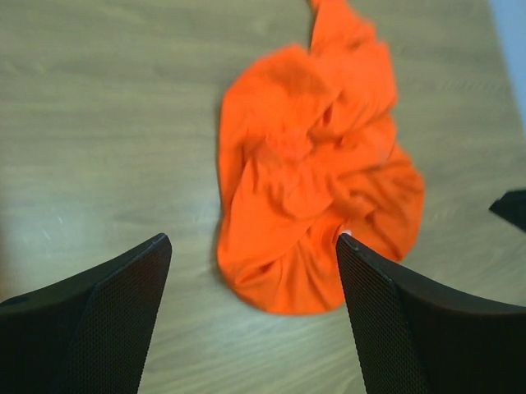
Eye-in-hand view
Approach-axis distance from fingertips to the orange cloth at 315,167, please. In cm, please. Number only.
18.1
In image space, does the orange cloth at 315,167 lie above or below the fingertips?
above
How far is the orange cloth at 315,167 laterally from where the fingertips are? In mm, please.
right by 63
